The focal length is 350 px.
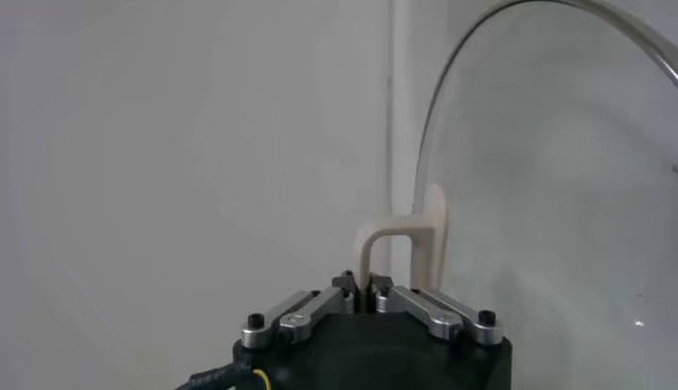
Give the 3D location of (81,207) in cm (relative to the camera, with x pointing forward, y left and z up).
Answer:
(49.9, 37.9, -1.3)

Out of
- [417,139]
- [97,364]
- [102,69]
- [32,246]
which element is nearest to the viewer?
[417,139]

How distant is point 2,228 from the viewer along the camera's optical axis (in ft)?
1.62

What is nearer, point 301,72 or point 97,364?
point 301,72

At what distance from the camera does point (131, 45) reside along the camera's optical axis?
46.6 cm

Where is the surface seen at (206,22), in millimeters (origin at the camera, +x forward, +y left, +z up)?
(470, 186, 239)

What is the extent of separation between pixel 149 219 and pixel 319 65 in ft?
1.10

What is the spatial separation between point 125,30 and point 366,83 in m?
0.33

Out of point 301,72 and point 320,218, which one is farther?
point 320,218

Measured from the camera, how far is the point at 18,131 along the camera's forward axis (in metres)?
0.47

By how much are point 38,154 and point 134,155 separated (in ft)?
0.42

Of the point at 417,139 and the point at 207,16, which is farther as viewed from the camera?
the point at 207,16

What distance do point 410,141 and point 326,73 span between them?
6.61 inches

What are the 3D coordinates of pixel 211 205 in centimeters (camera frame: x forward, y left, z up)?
(51.5, 19.4, -1.0)

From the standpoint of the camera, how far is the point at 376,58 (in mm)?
497

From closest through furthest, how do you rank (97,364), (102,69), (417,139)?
(417,139) → (102,69) → (97,364)

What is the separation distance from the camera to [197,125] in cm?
49.3

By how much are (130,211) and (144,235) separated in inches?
1.60

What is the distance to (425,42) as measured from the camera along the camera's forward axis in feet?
1.18

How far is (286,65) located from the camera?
0.49m

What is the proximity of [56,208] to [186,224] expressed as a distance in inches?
7.21

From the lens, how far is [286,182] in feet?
1.70

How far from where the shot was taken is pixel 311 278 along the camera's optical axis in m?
0.55
